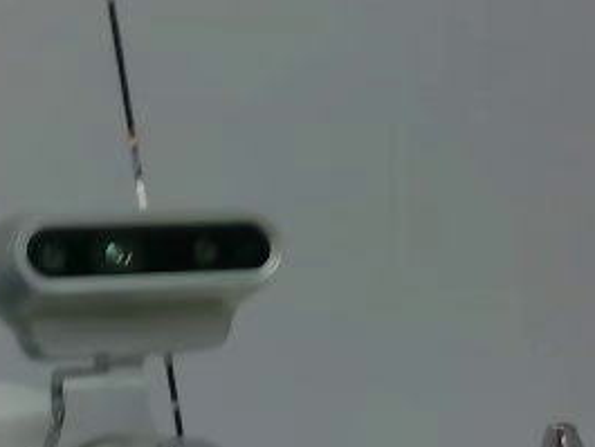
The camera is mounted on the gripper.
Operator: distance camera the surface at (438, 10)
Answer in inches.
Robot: 33.5 in
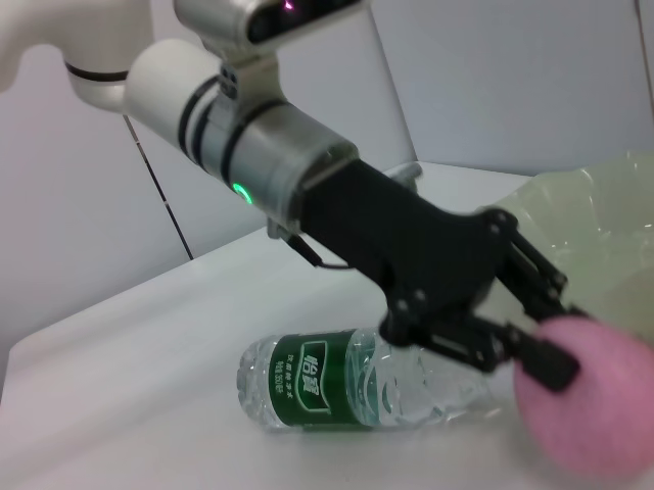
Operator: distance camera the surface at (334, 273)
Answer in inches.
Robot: 25.0 in
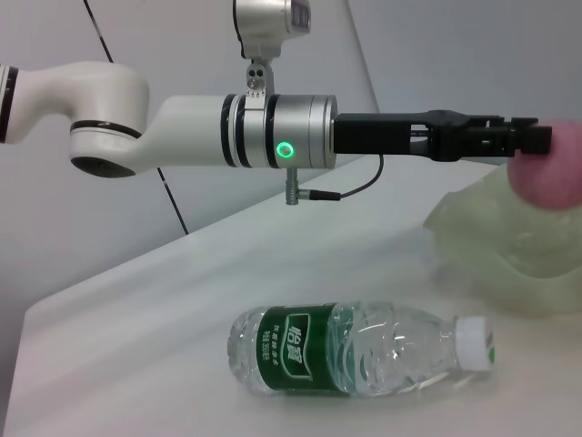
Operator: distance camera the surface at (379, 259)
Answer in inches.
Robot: 21.9 in
